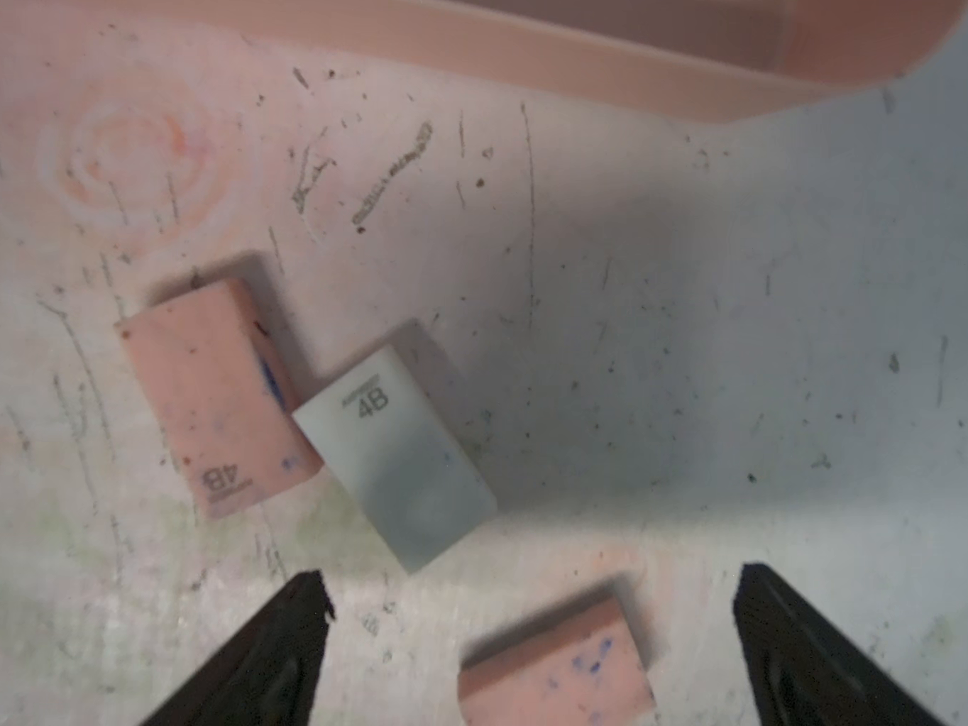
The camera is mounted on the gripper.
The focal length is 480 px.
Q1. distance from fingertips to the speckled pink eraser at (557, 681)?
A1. 1.6 in

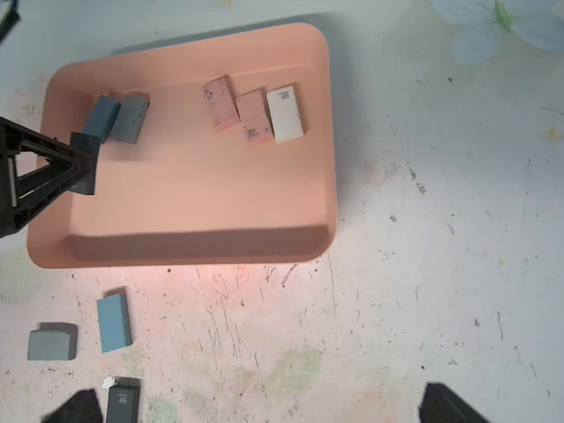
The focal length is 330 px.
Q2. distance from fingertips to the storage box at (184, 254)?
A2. 8.8 in

